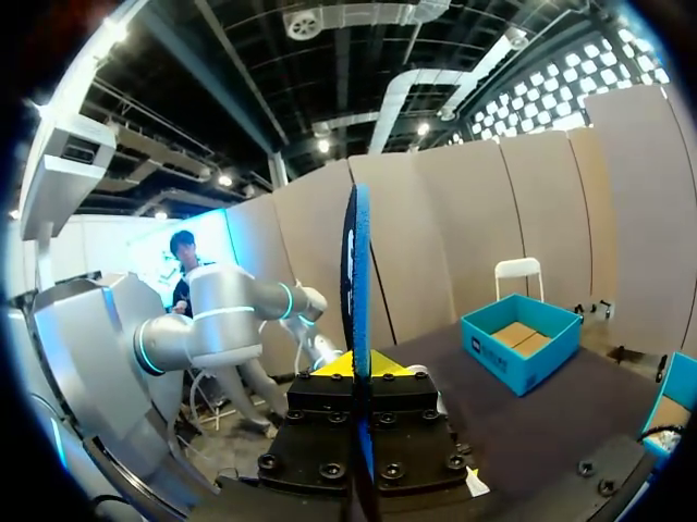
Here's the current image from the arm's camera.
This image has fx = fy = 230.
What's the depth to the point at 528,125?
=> Around 2.84 meters
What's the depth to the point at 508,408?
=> Around 0.45 meters
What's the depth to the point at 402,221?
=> Around 1.78 meters
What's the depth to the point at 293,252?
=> Around 1.96 meters
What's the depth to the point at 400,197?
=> Around 1.76 meters
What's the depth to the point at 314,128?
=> Around 4.55 meters
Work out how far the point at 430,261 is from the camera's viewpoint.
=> Around 1.90 meters
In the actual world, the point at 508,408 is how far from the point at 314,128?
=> Around 5.69 meters
